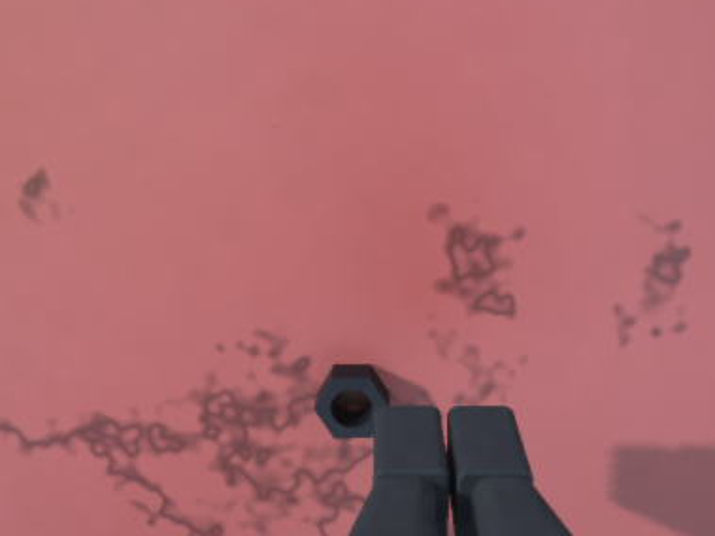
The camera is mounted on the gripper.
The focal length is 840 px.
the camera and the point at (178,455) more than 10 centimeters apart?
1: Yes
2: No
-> 1: Yes
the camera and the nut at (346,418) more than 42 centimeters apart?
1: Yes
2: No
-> 2: No
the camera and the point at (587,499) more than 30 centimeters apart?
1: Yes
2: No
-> 2: No
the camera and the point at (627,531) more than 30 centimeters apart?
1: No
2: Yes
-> 1: No
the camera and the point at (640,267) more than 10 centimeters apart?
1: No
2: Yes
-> 2: Yes
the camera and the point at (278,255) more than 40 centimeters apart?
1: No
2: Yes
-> 1: No
